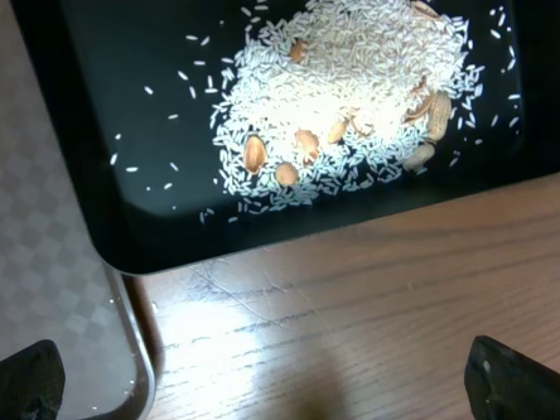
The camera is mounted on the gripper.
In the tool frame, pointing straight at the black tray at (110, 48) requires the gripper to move up.
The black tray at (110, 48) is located 20.9 centimeters from the end effector's fingertips.
